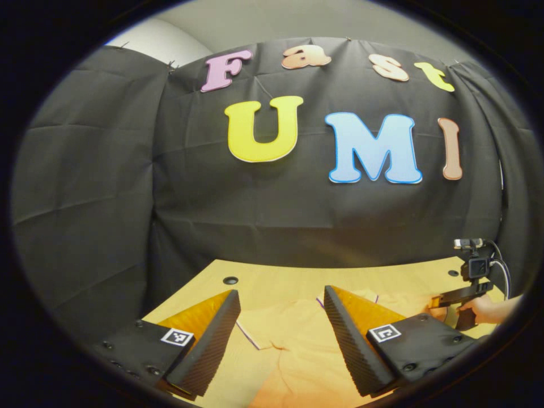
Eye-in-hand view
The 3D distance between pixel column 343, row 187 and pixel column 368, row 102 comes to 41.7 cm.
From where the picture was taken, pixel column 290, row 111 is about 62.6 cm away.
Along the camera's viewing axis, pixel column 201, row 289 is 51.9 cm out.
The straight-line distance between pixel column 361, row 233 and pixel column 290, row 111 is 59.8 cm.
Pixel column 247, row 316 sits 39.3 cm from the camera.
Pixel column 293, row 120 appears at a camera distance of 62.9 cm.
